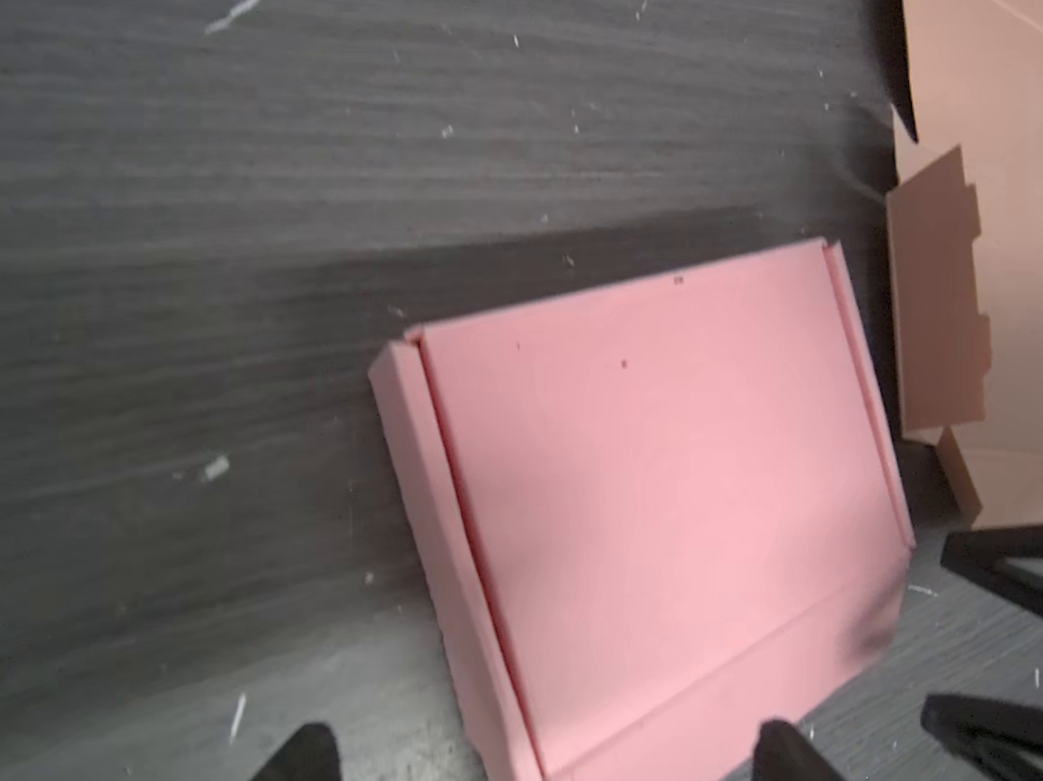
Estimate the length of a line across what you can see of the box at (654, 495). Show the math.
Physical size ≈ 12.9 cm
Endpoints: (598, 289), (729, 771)
Size in the image = √((729 - 598)² + (771 - 289)²) = 499 px
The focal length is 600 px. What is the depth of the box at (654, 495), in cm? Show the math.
Distance from the camera = focal length × physical size / size in the image = 600 × 12.9 / 499 = 15.5 cm
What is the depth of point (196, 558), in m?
0.148
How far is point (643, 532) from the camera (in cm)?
15.5
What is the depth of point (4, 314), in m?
0.136
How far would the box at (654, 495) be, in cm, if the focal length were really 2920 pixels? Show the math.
Distance from the camera = focal length × physical size / size in the image = 2920 × 12.9 / 499 = 75.5 cm
